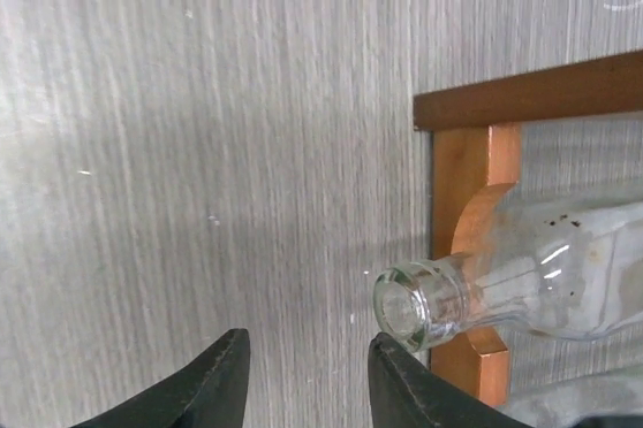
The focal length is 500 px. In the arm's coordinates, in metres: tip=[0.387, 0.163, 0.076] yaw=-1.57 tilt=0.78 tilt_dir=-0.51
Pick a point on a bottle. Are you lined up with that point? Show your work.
Bottle: at (574, 270)
Going straight down, the gripper lands at: (241, 298)
Error right in the image ≈ 0.107 m
Error up in the image ≈ 0.014 m
Image right, in the arm's axes = (cos(yaw), sin(yaw)) = (cos(-1.57), sin(-1.57)) = (0.001, -1.000)
Image up, in the arm's axes = (-sin(yaw), cos(yaw)) = (1.000, 0.001)
Move = error right · image right + error up · image up = 0.107 · (0.001, -1.000) + 0.014 · (1.000, 0.001) = (0.014, -0.107) m
New position = tip + move = (0.387, 0.163) + (0.014, -0.107) = (0.401, 0.056) m
Distance to move = √(0.014² + (-0.107)²) = 0.108 m
Lined up (within 0.02 m)? 0.108 ≥ 0.02, so no
